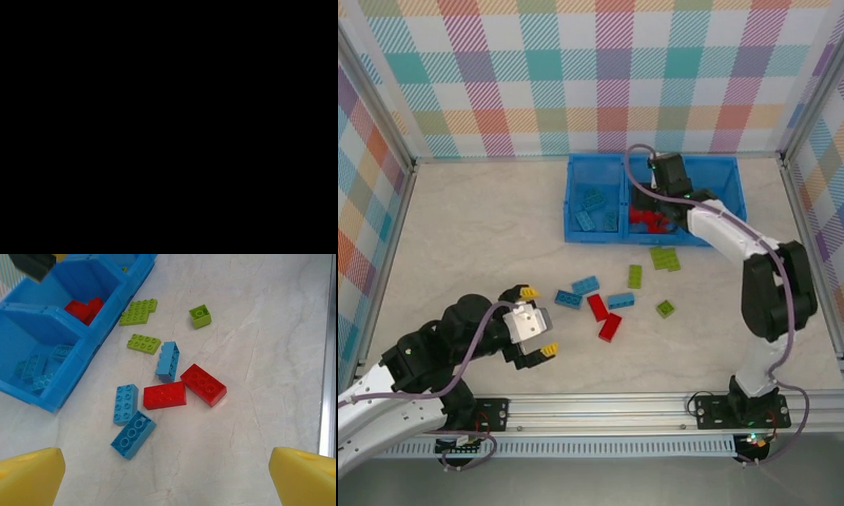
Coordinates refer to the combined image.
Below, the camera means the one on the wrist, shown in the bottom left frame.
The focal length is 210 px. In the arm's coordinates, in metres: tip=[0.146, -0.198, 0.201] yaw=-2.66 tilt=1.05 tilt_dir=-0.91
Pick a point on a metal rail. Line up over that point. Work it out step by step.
Metal rail: at (328, 359)
Spot straight below the gripper: (213, 491)
Error right in the image ≈ 0.177 m
Error up in the image ≈ 0.156 m
Image right, in the arm's axes = (cos(yaw), sin(yaw)) = (cos(-2.66), sin(-2.66)) = (-0.886, -0.463)
Image up, in the arm's axes = (-sin(yaw), cos(yaw)) = (0.463, -0.886)
Move = error right × image right + error up × image up = 0.177 × (-0.886, -0.463) + 0.156 × (0.463, -0.886) = (-0.085, -0.220) m
Target = tip + move = (0.146, -0.198) + (-0.085, -0.220) = (0.061, -0.418) m
Distance to move = √((-0.085)² + (-0.220)²) = 0.236 m
Lined up before moving (within 0.02 m)? 0.236 ≥ 0.02, so no
